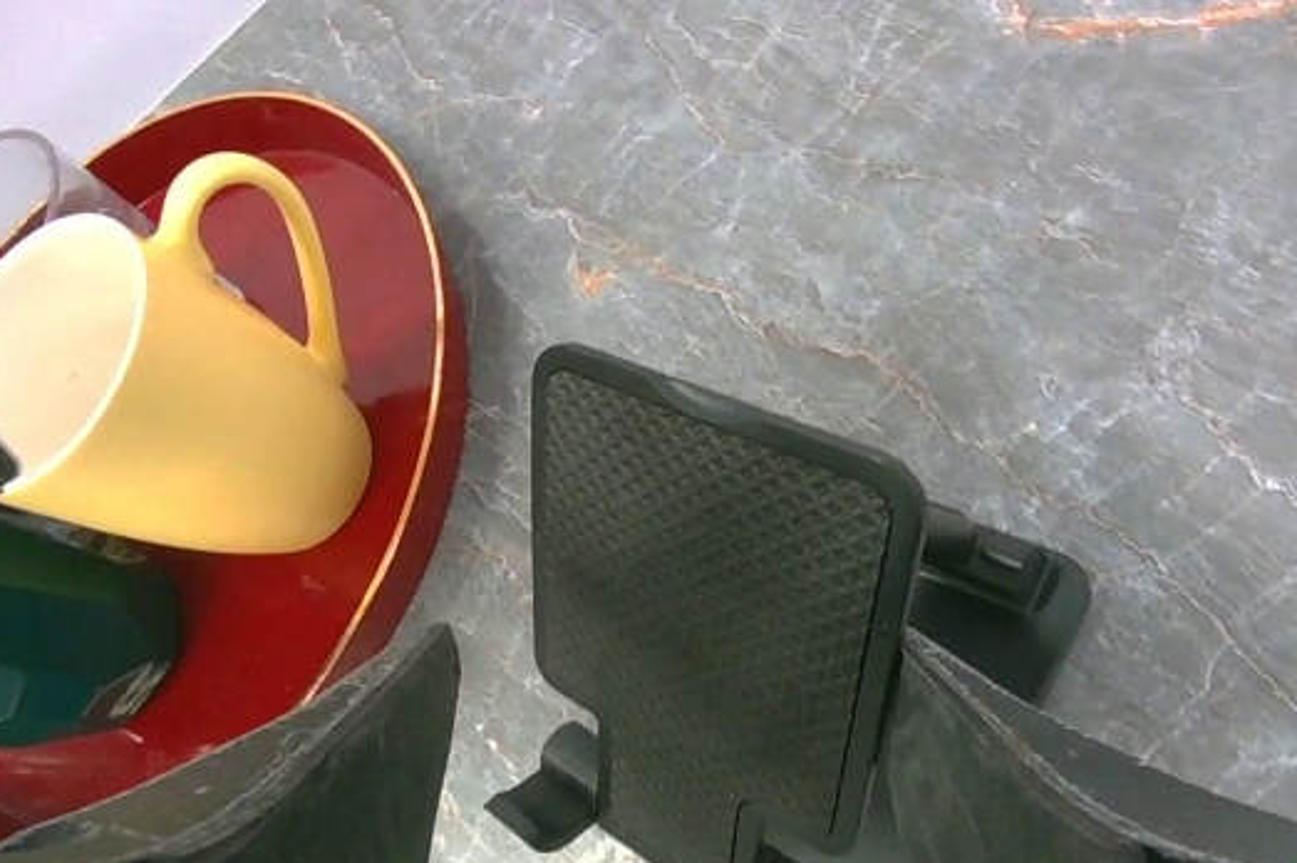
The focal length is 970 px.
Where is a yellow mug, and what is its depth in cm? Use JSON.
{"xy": [162, 415], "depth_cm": 24.7}
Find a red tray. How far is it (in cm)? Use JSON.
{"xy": [276, 626], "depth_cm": 32.8}
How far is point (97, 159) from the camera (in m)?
0.416
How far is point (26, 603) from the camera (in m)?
0.284
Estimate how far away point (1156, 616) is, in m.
0.227
